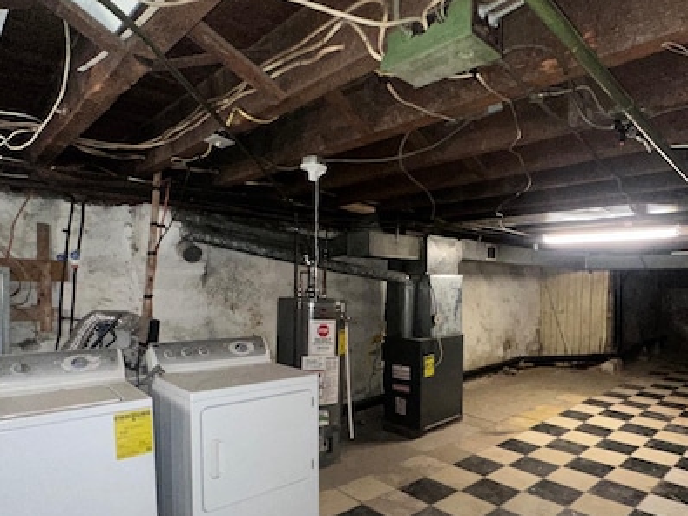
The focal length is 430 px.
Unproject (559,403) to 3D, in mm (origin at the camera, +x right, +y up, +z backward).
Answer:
(2620, -1759, -4689)

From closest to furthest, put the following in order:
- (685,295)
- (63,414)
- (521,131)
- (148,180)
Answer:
(63,414), (521,131), (148,180), (685,295)

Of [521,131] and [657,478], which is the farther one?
[657,478]

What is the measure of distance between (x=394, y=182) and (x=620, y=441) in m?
3.09

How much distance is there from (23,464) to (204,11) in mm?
1679

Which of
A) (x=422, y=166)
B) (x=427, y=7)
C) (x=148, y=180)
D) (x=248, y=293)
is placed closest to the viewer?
(x=427, y=7)

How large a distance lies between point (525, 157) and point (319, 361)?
2.06m

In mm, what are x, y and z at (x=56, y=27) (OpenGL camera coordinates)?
(-987, 784, -1763)

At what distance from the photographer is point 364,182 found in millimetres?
3259

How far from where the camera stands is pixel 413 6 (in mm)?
1239

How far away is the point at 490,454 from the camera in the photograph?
3293 mm

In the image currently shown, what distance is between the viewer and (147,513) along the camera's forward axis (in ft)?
5.98

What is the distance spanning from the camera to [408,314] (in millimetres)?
4015

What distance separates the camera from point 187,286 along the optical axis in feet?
12.0

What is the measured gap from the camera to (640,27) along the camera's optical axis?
1.16 m

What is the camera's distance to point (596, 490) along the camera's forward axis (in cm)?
260

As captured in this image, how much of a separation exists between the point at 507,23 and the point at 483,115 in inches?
27.5

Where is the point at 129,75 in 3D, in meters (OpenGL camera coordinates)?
(-0.69, 0.58, -1.62)

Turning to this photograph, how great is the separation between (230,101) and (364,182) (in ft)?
4.84

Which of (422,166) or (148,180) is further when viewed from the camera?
(148,180)

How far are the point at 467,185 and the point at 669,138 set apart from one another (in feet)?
4.85

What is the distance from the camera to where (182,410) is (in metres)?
2.04
